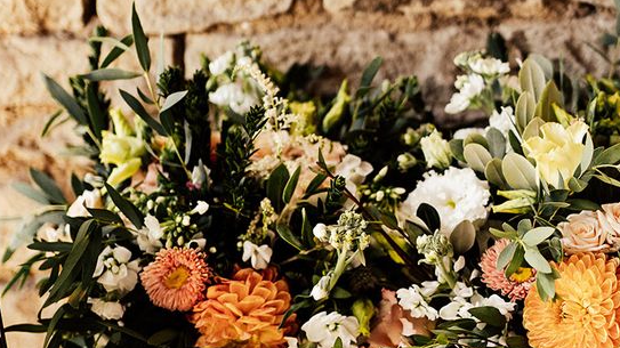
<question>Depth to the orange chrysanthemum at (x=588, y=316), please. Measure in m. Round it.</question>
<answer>0.97</answer>
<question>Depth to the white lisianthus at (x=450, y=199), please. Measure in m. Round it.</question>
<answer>1.05</answer>
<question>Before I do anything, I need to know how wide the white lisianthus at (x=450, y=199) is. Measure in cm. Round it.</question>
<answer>7</answer>
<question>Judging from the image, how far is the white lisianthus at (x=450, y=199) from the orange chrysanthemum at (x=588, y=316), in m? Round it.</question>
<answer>0.16</answer>
